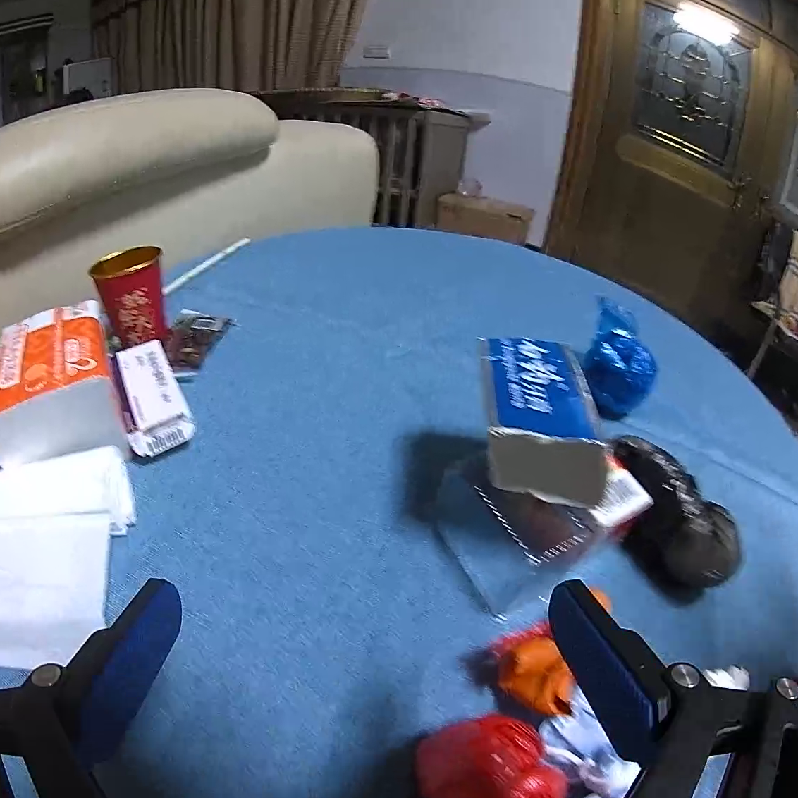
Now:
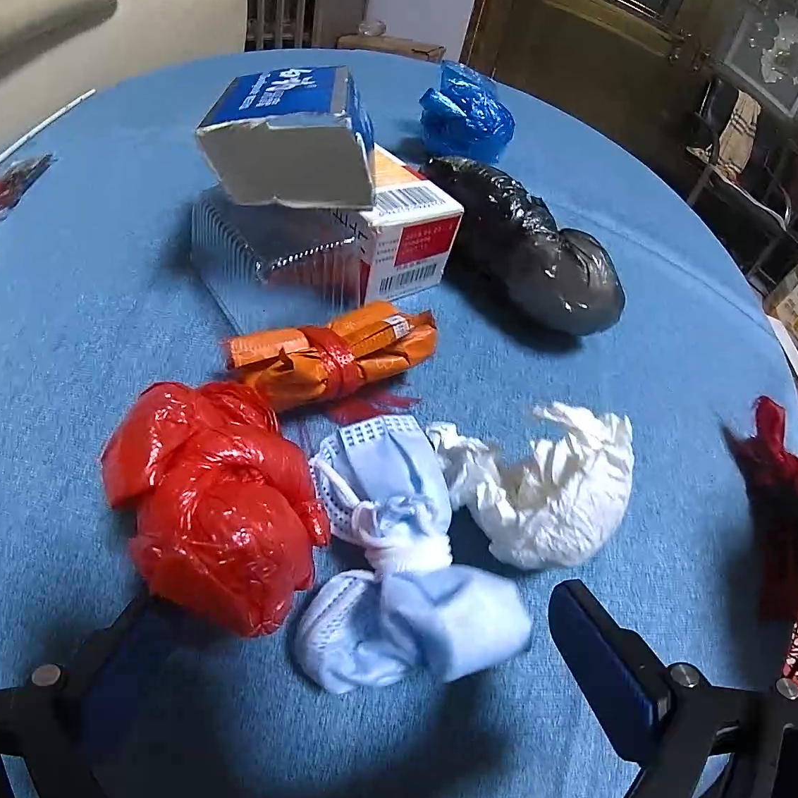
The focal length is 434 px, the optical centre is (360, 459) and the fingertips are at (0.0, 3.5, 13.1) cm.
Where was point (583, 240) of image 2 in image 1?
[721, 519]
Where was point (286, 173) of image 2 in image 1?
[548, 476]
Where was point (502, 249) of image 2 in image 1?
[668, 531]
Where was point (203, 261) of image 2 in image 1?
[443, 517]
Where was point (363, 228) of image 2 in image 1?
[590, 523]
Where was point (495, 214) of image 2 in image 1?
[666, 500]
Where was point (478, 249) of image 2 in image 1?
[648, 526]
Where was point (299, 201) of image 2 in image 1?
[550, 497]
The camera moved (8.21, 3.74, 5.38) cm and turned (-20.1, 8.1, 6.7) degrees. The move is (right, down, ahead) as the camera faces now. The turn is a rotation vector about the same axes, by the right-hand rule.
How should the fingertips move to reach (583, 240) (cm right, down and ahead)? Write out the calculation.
In image 1: (721, 519)
Lens distortion: too large to triangulate
Depth ~ 15.4 cm
Right of the camera ~ 9.7 cm
Down from the camera ~ -9.6 cm
From the fingertips = (right, down, depth) - fingertips = (9.7, -9.6, 15.4) - (0.0, 3.5, 13.1) = (9.7, -13.1, 2.3) cm
If I closed now, would that point be between the fingertips? no
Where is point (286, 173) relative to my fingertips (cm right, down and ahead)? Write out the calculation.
In image 1: (548, 476)
Lens distortion: too large to triangulate
Depth ~ 12.9 cm
Right of the camera ~ -2.7 cm
Down from the camera ~ -10.2 cm
From the fingertips = (right, down, depth) - fingertips = (-2.7, -10.2, 12.9) - (0.0, 3.5, 13.1) = (-2.7, -13.7, -0.2) cm
If I closed now, would that point be between the fingertips? no
